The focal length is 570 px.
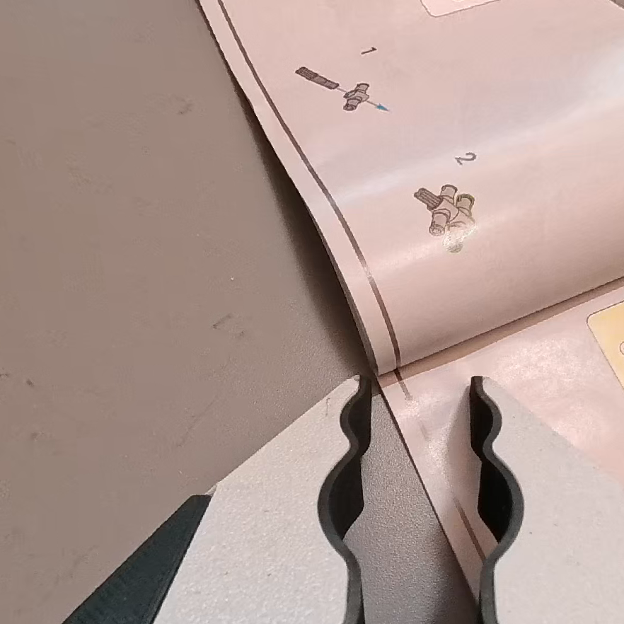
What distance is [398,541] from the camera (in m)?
0.13

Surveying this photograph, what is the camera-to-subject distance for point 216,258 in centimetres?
18.0

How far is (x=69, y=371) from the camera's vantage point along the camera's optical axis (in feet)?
0.55

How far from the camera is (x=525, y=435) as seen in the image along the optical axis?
100mm

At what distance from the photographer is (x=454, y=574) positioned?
12.8cm

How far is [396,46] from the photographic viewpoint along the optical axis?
206 mm

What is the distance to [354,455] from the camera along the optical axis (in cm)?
10.0

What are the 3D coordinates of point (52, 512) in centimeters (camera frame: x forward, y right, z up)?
(15.0, -6.3, -5.3)

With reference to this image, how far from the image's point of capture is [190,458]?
15.2cm

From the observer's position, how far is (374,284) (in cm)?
14.1
